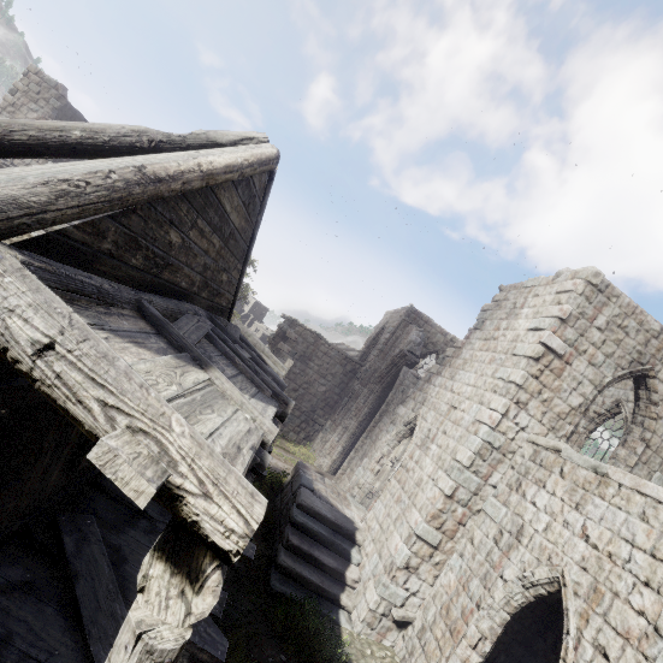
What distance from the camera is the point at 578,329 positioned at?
9.92m

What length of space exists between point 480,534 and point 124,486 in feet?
31.1

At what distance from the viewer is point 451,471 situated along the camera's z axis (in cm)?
970

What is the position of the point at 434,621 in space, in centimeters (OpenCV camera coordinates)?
(241, 676, 877)

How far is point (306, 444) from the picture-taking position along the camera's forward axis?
23.5 meters

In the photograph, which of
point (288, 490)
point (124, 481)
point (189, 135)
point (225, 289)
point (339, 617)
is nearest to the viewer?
point (124, 481)

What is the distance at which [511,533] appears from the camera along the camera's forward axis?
839 centimetres

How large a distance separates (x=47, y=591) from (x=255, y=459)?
2705mm

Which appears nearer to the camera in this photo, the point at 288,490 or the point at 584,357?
the point at 584,357

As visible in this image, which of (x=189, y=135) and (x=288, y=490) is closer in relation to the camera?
(x=189, y=135)

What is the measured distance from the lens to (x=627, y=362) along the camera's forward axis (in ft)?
33.1

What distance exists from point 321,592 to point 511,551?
4.81 metres

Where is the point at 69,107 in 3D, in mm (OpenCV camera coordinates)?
(-16170, -13778, 24549)

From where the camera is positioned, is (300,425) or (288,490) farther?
(300,425)

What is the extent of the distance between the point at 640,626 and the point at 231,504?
6.78 meters

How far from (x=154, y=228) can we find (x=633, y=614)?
28.4 feet

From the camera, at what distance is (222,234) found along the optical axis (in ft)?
21.7

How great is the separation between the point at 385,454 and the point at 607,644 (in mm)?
8923

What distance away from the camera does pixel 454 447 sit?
10391 millimetres

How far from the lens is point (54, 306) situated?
8.09 ft

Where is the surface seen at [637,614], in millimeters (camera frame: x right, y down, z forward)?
(4572, 4235, 5542)

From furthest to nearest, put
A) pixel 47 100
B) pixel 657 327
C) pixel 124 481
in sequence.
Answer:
1. pixel 47 100
2. pixel 657 327
3. pixel 124 481

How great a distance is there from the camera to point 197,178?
4.56 metres
